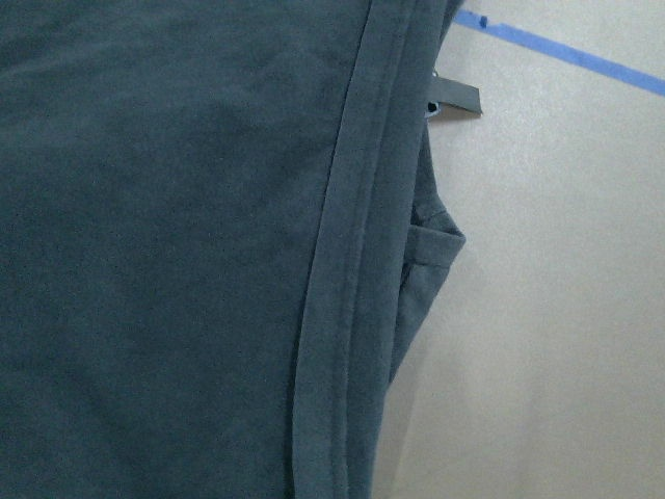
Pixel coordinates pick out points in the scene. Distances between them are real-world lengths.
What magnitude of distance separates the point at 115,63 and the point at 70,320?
0.120 metres

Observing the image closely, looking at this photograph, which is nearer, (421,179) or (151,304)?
(151,304)

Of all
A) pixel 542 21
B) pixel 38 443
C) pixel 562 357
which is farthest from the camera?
pixel 542 21

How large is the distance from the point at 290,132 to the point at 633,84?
0.187m

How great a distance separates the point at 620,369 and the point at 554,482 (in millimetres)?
59

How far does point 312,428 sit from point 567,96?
20.9 centimetres

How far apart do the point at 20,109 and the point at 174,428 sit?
0.156 metres

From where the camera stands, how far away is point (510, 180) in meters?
0.235

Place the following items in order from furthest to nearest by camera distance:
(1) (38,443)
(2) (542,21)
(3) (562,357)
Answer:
1. (2) (542,21)
2. (3) (562,357)
3. (1) (38,443)

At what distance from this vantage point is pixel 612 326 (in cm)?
22.0

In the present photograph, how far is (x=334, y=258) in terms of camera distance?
210mm

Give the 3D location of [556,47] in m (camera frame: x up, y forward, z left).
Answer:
(0.108, 0.258, -0.120)

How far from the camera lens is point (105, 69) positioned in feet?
0.735

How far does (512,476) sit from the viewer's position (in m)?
0.198

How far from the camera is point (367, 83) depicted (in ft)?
0.767

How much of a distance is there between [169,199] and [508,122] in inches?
6.64

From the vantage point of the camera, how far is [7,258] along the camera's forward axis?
19.3 cm

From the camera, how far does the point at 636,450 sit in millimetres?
207

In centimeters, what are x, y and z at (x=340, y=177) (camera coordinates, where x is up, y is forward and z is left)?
(3.2, 21.9, -0.3)

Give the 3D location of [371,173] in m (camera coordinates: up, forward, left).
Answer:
(0.034, 0.221, -0.017)

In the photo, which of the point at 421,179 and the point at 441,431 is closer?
the point at 441,431

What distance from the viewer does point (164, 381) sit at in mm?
191

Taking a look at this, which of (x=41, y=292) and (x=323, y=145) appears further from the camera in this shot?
(x=323, y=145)
